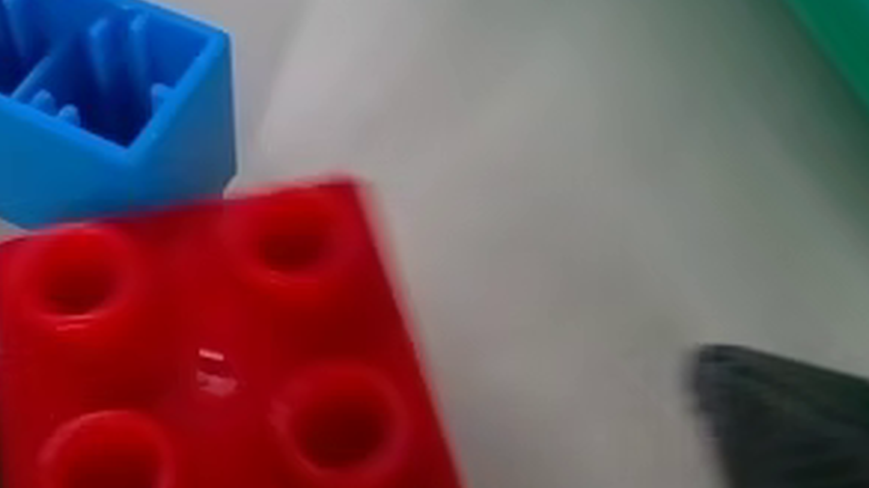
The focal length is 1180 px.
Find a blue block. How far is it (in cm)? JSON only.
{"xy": [52, 99], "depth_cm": 10.3}
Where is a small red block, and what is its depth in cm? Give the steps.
Pixel: (230, 474)
Endpoints: (2, 474), (422, 374)
Span in the image = sqrt((422 - 2)^2 + (474 - 374)^2) = 432 px
Actual span: about 3.1 cm
Depth = focal length * actual span / span in the image = 1180 * 3.1 / 432 = 8.5 cm
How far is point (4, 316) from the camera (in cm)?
9.2
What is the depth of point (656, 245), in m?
0.112
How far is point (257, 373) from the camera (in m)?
0.089
